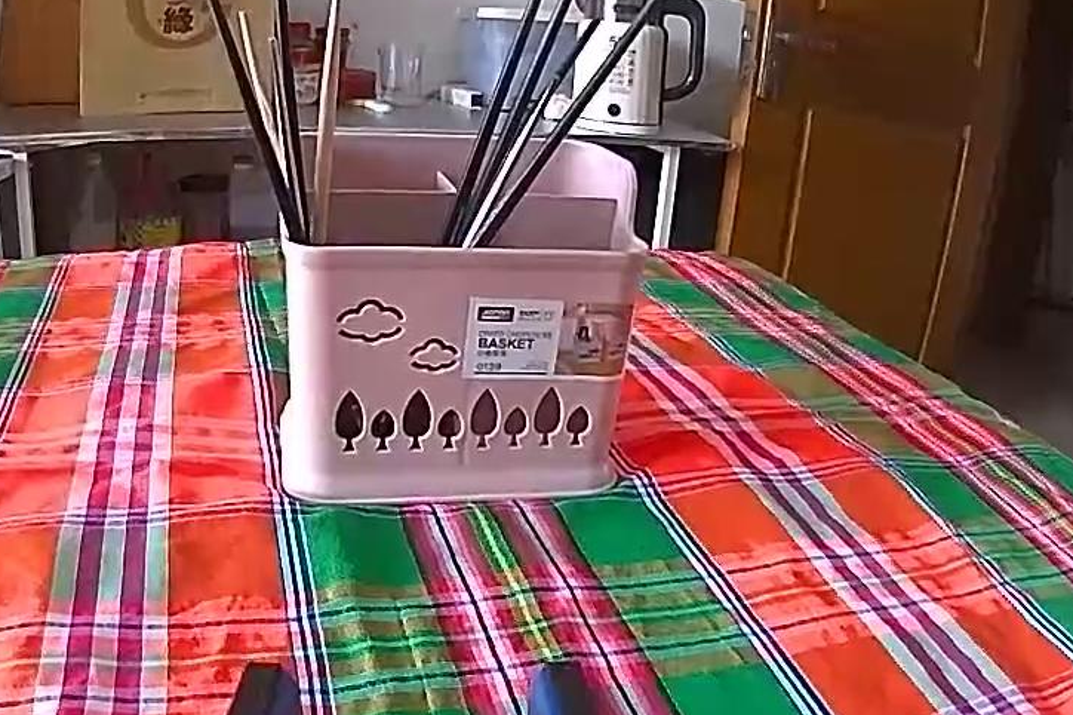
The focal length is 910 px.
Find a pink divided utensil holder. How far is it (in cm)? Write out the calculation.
Position in the image: (443, 374)
Edge pixels: (288, 317), (633, 323)
Apparent size = sqrt((633 - 288)**2 + (323 - 317)**2) = 345 px
Actual size ~ 14.0 cm
Depth = focal length * actual size / apparent size = 910 * 14.0 / 345 = 36.9 cm
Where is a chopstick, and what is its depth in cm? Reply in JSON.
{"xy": [492, 214], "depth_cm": 33.7}
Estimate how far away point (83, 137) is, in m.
1.15
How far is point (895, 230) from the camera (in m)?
1.62
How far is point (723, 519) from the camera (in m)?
0.38
